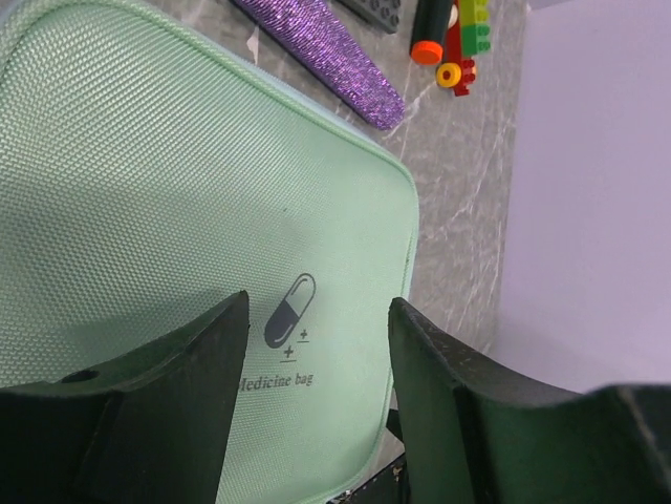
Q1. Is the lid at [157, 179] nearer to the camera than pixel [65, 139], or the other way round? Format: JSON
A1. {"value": "pixel [65, 139]"}

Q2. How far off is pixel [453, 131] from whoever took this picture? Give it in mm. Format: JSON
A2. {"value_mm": 546}

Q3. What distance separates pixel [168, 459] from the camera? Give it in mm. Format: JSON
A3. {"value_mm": 79}

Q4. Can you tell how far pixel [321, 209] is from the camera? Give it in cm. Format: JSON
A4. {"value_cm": 21.1}

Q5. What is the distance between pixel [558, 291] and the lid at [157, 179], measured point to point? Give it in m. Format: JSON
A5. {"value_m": 0.761}

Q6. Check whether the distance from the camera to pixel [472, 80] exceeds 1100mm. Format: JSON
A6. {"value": false}

